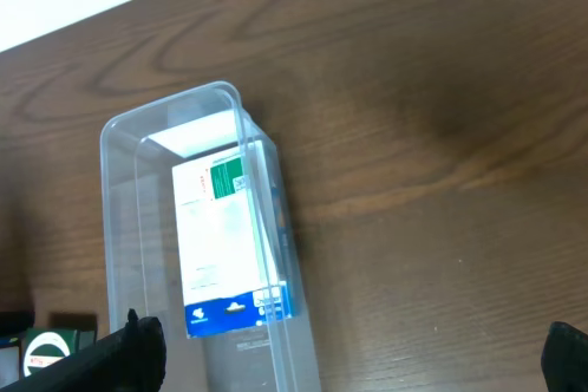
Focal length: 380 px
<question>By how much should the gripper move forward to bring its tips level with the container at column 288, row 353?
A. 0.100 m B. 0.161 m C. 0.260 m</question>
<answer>B</answer>
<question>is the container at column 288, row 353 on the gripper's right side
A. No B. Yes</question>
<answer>A</answer>
